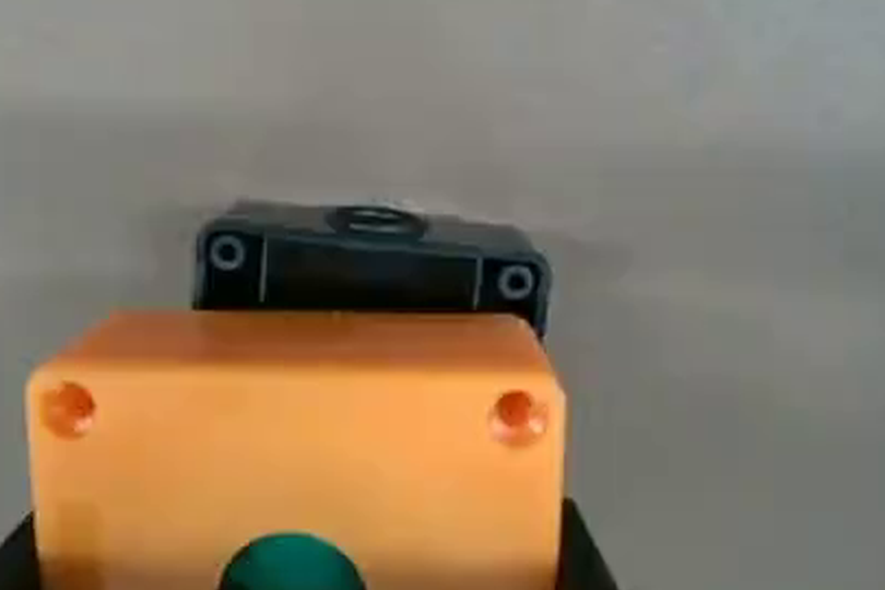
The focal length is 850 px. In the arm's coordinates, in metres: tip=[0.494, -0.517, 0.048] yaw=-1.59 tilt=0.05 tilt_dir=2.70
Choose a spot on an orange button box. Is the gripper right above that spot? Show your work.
Orange button box: pixel (298, 549)
Where the gripper would land: (312, 518)
Gap right in the picture ≈ 0.001 m
Gap up in the picture ≈ 0.013 m (measured in the arm's xy plane; from this camera angle, the point appears below the landing spot)
Picture right, in the arm's axes = (cos(yaw), sin(yaw)) = (cos(-1.59), sin(-1.59)) = (-0.019, -1.000)
Picture up, in the arm's axes = (-sin(yaw), cos(yaw)) = (1.000, -0.019)
Move = gap right × picture right + gap up × picture up = 0.001 × (-0.019, -1.000) + 0.013 × (1.000, -0.019) = (0.013, -0.001) m
New position = tip + move = (0.494, -0.517) + (0.013, -0.001) = (0.507, -0.518) m
Distance to move = √(0.013² + (-0.001)²) = 0.013 m
Lined up (within 0.02 m)? 0.013 < 0.02, so yes
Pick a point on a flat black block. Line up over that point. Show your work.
Flat black block: pixel (368, 263)
Where the gripper would land: (312, 518)
Gap right in the picture ≈ 0.010 m
Gap up in the picture ≈ 0.044 m
Picture right, in the arm's axes = (cos(yaw), sin(yaw)) = (cos(-1.59), sin(-1.59)) = (-0.019, -1.000)
Picture up, in the arm's axes = (-sin(yaw), cos(yaw)) = (1.000, -0.019)
Move = gap right × picture right + gap up × picture up = 0.010 × (-0.019, -1.000) + 0.044 × (1.000, -0.019) = (0.044, -0.011) m
New position = tip + move = (0.494, -0.517) + (0.044, -0.011) = (0.538, -0.528) m
Distance to move = √(0.044² + (-0.011)²) = 0.045 m
Lined up to begin with (within 0.02 m)? 0.045 ≥ 0.02, so no
